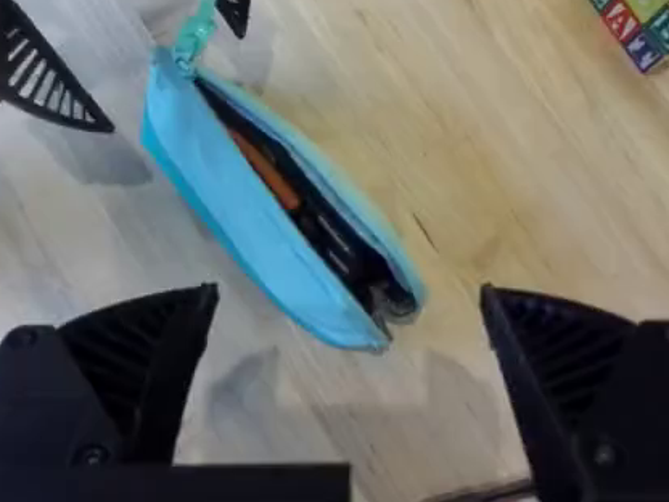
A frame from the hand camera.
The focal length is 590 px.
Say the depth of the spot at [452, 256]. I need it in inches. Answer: 16.7 inches
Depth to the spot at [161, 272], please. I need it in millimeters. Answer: 404 millimeters
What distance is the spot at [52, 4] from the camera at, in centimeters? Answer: 43.7 centimeters
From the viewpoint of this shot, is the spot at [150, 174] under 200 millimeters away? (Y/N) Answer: N
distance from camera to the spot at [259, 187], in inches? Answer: 13.5 inches
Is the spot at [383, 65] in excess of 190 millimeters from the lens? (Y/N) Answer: Y
